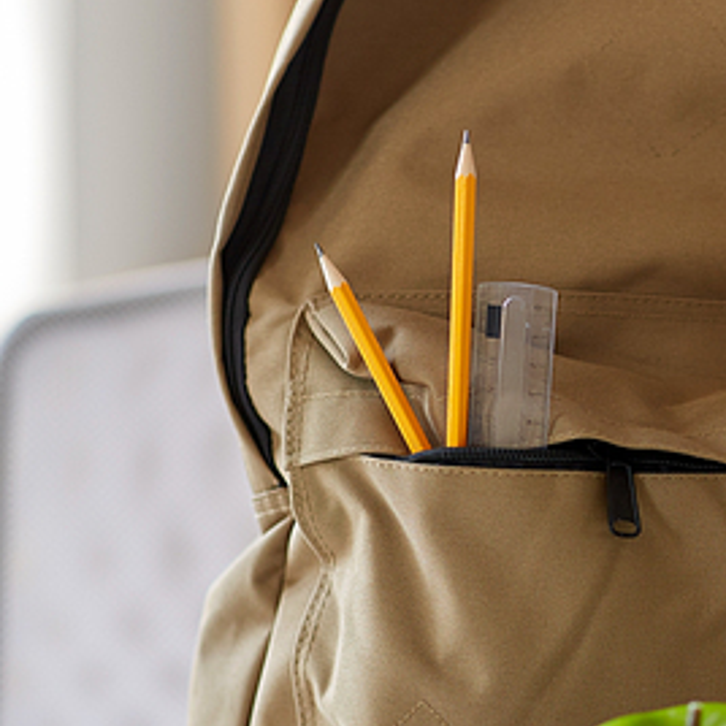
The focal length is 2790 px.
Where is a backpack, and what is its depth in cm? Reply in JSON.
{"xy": [711, 361], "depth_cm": 101.3}
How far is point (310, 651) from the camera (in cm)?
98.9
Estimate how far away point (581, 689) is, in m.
0.935
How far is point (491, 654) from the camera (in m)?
0.932
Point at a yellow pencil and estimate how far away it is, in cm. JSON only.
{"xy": [461, 296], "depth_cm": 93.5}
